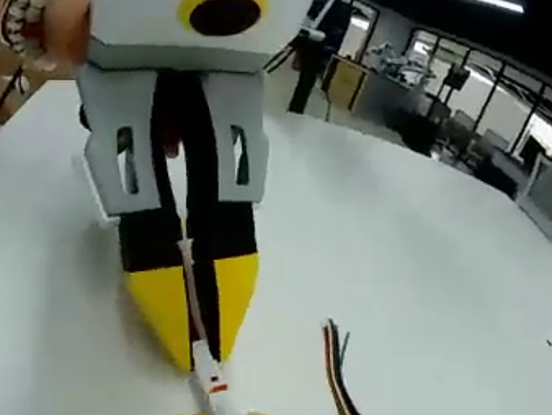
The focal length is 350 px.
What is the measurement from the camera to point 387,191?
448 mm

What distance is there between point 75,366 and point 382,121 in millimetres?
5157

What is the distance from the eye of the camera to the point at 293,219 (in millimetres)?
298

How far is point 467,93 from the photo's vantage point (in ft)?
15.749

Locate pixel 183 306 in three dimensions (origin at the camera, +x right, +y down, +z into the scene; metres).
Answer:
(-0.036, 0.038, 0.127)

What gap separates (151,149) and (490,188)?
1.044 m

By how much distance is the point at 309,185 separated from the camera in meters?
0.370

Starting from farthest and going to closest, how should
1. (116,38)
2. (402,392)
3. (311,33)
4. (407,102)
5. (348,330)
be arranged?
(407,102)
(311,33)
(348,330)
(402,392)
(116,38)

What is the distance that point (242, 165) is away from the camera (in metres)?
0.148

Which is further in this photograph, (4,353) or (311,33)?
(311,33)

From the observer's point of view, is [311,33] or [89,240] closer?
[89,240]

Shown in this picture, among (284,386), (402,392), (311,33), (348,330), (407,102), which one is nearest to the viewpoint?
(284,386)

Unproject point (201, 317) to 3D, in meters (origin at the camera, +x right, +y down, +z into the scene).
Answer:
(-0.033, 0.049, 0.146)

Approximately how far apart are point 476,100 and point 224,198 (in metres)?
5.894

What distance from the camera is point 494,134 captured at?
429.5 cm

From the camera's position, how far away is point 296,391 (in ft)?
0.519

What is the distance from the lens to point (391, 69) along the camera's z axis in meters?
4.931

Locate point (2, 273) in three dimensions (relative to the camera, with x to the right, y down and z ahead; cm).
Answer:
(-15.1, 3.1, 14.5)

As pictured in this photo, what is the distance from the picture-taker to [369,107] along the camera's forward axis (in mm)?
4720

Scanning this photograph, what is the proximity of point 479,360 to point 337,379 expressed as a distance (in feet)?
0.512

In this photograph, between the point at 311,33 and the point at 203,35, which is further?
the point at 311,33

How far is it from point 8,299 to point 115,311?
0.061m

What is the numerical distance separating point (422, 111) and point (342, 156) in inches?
194.66
